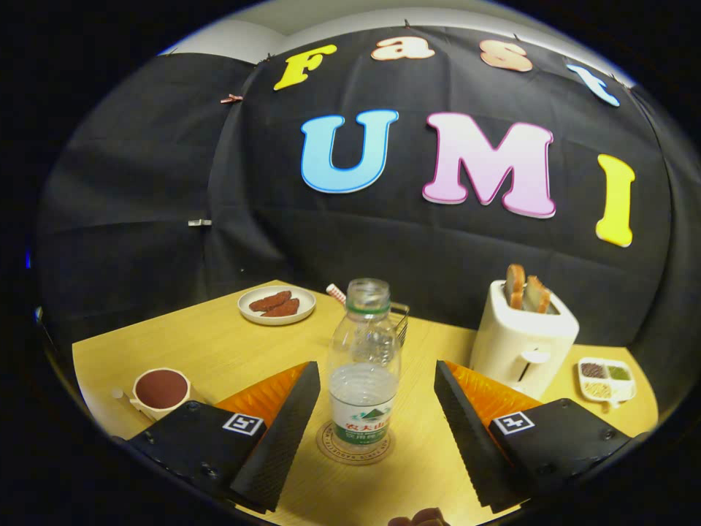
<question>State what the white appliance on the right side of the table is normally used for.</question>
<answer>Toasting bread</answer>
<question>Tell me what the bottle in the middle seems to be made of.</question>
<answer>Clear plastic</answer>
<question>Which is the more distant of the white toaster at pixel column 525, row 343 and the wooden table at pixel column 236, row 351?</question>
<answer>wooden table</answer>
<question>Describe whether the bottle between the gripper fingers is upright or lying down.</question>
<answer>Upright</answer>
<question>Does the point at column 253, row 126 lie beyond 47 cm of the camera? (Y/N)</question>
<answer>Y.</answer>
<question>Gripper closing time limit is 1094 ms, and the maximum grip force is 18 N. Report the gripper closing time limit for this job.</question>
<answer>The gripper closing time limit is 1094 ms.</answer>
